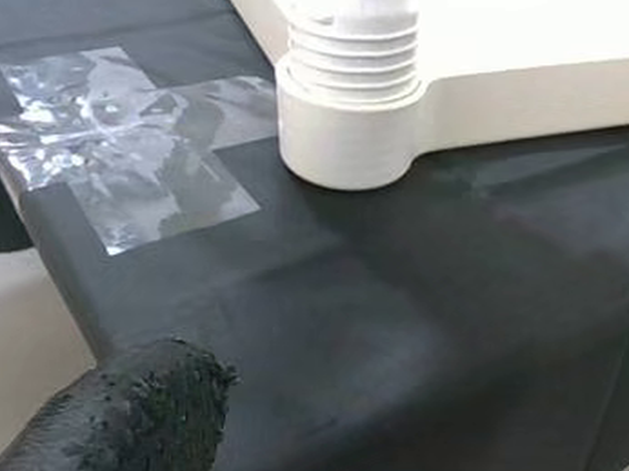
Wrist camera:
please estimate depth for the surface at (49,450)
Answer in inches.
2.7 inches

Camera-to-surface at (291,390) range (inches)?
8.1 inches

how far the surface at (208,115) from the surface at (277,393)
Answer in inches.
5.7 inches

What's the distance to the surface at (562,430) from the camera position (inches)?
10.1 inches

So which is further, the surface at (208,115) or the surface at (251,335)?
the surface at (208,115)

